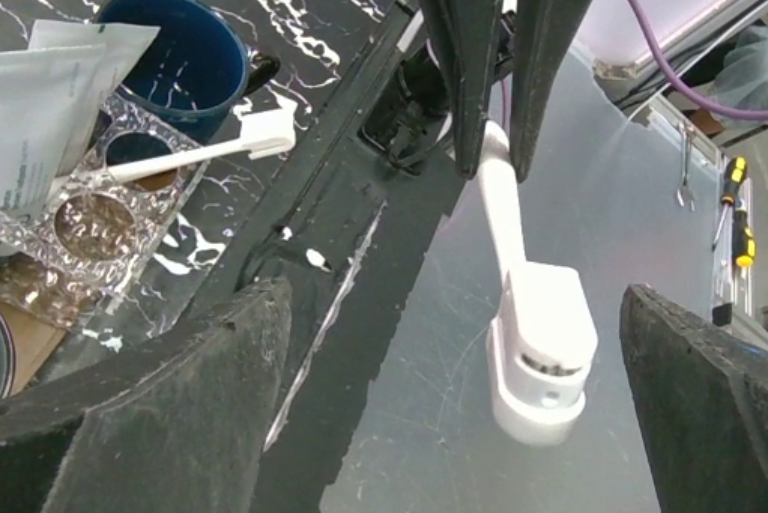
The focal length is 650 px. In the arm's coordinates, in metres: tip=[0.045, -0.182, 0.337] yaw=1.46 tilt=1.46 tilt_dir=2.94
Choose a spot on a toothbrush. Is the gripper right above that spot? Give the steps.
Toothbrush: at (268, 133)
Where the gripper would land: (115, 478)
Error right in the image ≈ 0.005 m
Error up in the image ≈ 0.157 m
Image right, in the arm's axes = (cos(yaw), sin(yaw)) = (cos(1.46), sin(1.46)) = (0.111, 0.994)
Image up, in the arm's axes = (-sin(yaw), cos(yaw)) = (-0.994, 0.111)
Move = error right * image right + error up * image up = 0.005 * (0.111, 0.994) + 0.157 * (-0.994, 0.111) = (-0.156, 0.022) m
Goal = tip + move = (0.045, -0.182) + (-0.156, 0.022) = (-0.111, -0.160) m
Distance to move = sqrt((-0.156)^2 + 0.022^2) = 0.158 m
Lined up (within 0.02 m)? 0.158 >= 0.02, so no
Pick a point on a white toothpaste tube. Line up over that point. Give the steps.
White toothpaste tube: at (24, 88)
Where the gripper would land: (115, 478)
Error right in the image ≈ -0.102 m
Error up in the image ≈ 0.107 m
Image right, in the arm's axes = (cos(yaw), sin(yaw)) = (cos(1.46), sin(1.46)) = (0.111, 0.994)
Image up, in the arm's axes = (-sin(yaw), cos(yaw)) = (-0.994, 0.111)
Move = error right * image right + error up * image up = -0.102 * (0.111, 0.994) + 0.107 * (-0.994, 0.111) = (-0.118, -0.090) m
Goal = tip + move = (0.045, -0.182) + (-0.118, -0.090) = (-0.073, -0.272) m
Distance to move = sqrt((-0.118)^2 + (-0.090)^2) = 0.148 m
Already lined up (within 0.02 m)? 0.148 >= 0.02, so no
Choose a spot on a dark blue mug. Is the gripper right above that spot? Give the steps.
Dark blue mug: at (196, 72)
Where the gripper would land: (115, 478)
Error right in the image ≈ -0.027 m, ignoring height (the point only appears right of the landing spot because of the viewpoint)
Error up in the image ≈ 0.249 m
Image right, in the arm's axes = (cos(yaw), sin(yaw)) = (cos(1.46), sin(1.46)) = (0.111, 0.994)
Image up, in the arm's axes = (-sin(yaw), cos(yaw)) = (-0.994, 0.111)
Move = error right * image right + error up * image up = -0.027 * (0.111, 0.994) + 0.249 * (-0.994, 0.111) = (-0.251, 0.001) m
Goal = tip + move = (0.045, -0.182) + (-0.251, 0.001) = (-0.206, -0.181) m
Distance to move = sqrt((-0.251)^2 + 0.001^2) = 0.251 m
Lined up (within 0.02 m)? 0.251 >= 0.02, so no
